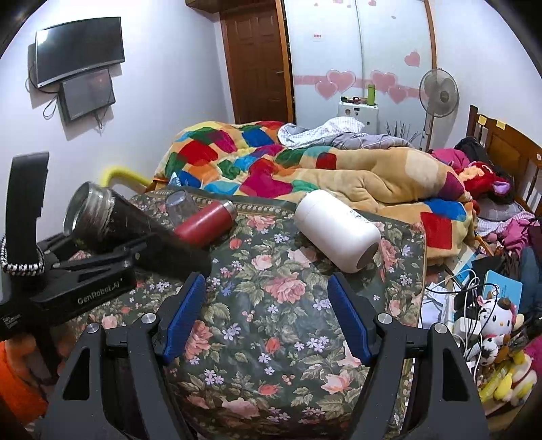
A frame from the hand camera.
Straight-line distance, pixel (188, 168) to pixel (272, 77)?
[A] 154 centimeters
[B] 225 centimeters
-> B
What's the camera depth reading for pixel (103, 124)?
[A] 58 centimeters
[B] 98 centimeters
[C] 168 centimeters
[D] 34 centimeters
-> B
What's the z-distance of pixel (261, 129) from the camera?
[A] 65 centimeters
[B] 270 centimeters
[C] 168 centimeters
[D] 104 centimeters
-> D
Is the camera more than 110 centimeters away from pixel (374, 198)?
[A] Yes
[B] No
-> B
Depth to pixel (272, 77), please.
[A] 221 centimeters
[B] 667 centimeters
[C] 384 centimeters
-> A
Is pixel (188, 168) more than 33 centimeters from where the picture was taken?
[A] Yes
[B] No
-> A
